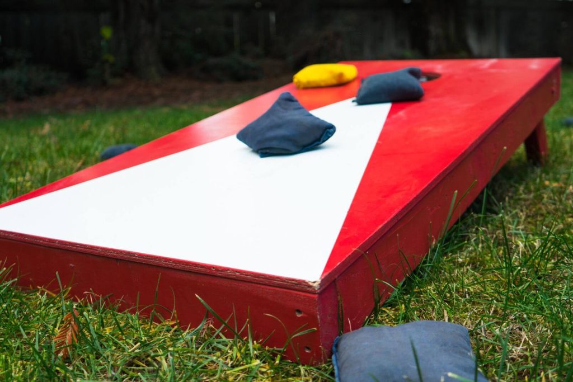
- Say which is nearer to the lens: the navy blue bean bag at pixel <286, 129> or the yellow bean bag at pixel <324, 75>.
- When the navy blue bean bag at pixel <286, 129> and the yellow bean bag at pixel <324, 75> are compared by distance to the camera, the closer is the navy blue bean bag.
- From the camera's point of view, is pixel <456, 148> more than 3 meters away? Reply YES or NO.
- NO
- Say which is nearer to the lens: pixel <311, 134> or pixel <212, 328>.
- In this photo, of pixel <311, 134> and pixel <212, 328>, the one closer to the camera is pixel <212, 328>.
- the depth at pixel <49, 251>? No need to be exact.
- Measured from the camera, pixel <49, 251> is 1.5 meters away.
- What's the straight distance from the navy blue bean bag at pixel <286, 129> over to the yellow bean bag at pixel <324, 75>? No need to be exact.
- The estimated distance from the yellow bean bag at pixel <324, 75> to the navy blue bean bag at pixel <286, 129> is 0.6 meters.
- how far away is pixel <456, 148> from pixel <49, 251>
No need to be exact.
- Measured point to point, pixel <49, 251> and pixel <456, 148> are 0.7 meters apart.
